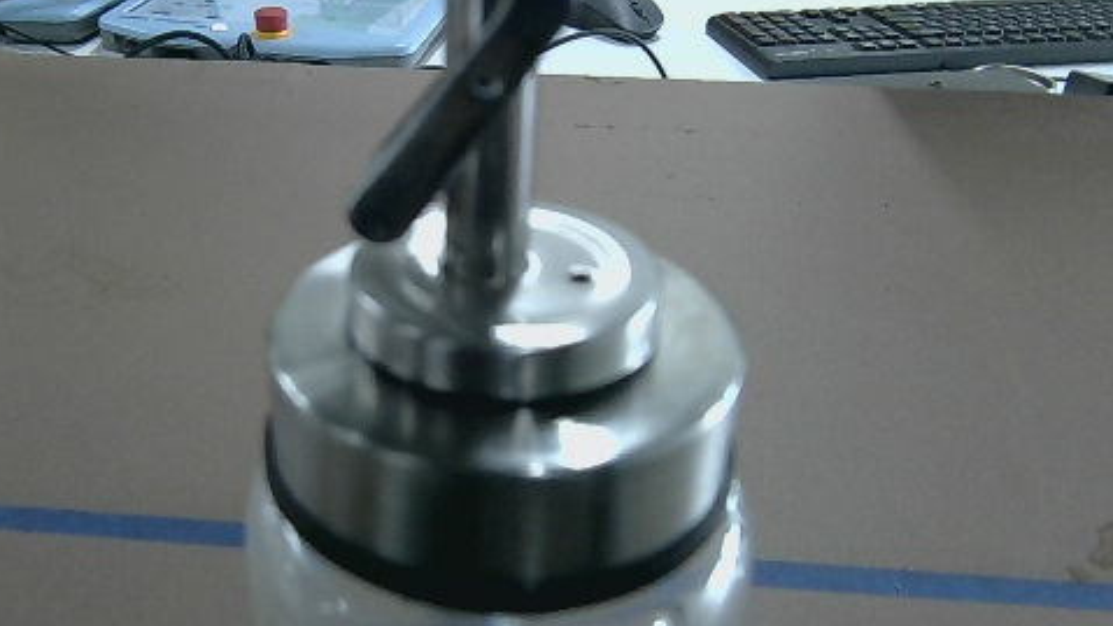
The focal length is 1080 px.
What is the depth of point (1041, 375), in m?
0.391
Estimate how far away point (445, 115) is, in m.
0.100
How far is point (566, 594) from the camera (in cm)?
10.2
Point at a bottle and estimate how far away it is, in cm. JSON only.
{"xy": [499, 559], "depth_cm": 10.0}
